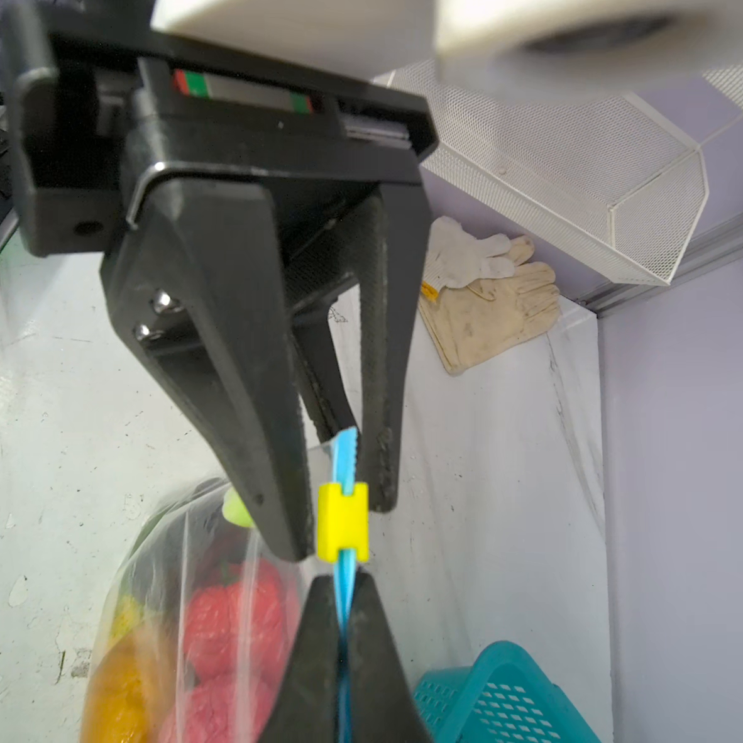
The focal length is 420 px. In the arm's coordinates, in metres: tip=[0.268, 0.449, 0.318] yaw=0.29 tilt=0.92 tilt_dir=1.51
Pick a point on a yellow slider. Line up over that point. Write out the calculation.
Yellow slider: pixel (342, 520)
Going straight down, the gripper lands at: (186, 550)
Gap right in the picture: about -0.003 m
Gap up in the picture: about 0.014 m
Picture right, in the arm's axes = (cos(yaw), sin(yaw)) = (cos(0.29), sin(0.29)) = (0.958, 0.286)
Picture up, in the arm's axes = (-sin(yaw), cos(yaw)) = (-0.286, 0.958)
Move = gap right * picture right + gap up * picture up = -0.003 * (0.958, 0.286) + 0.014 * (-0.286, 0.958) = (-0.007, 0.013) m
Target = tip + move = (0.268, 0.449) + (-0.007, 0.013) = (0.261, 0.462) m
Length of the move = sqrt((-0.007)^2 + 0.013^2) = 0.015 m
Lined up already (within 0.02 m)? 0.015 < 0.02, so yes
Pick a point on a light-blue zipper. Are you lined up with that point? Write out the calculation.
Light-blue zipper: pixel (345, 459)
Going straight down, the gripper lands at: (186, 550)
Gap right in the picture: about -0.001 m
Gap up in the picture: about 0.027 m
Picture right, in the arm's axes = (cos(yaw), sin(yaw)) = (cos(0.29), sin(0.29)) = (0.958, 0.286)
Picture up, in the arm's axes = (-sin(yaw), cos(yaw)) = (-0.286, 0.958)
Move = gap right * picture right + gap up * picture up = -0.001 * (0.958, 0.286) + 0.027 * (-0.286, 0.958) = (-0.009, 0.026) m
Target = tip + move = (0.268, 0.449) + (-0.009, 0.026) = (0.259, 0.475) m
Length of the move = sqrt((-0.009)^2 + 0.026^2) = 0.028 m
Lined up (within 0.02 m)? 0.028 >= 0.02, so no
